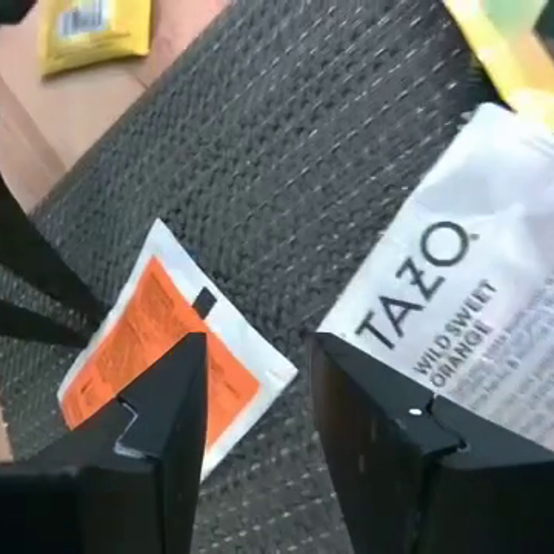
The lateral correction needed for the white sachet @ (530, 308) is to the right.
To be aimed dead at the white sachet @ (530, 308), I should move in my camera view up.
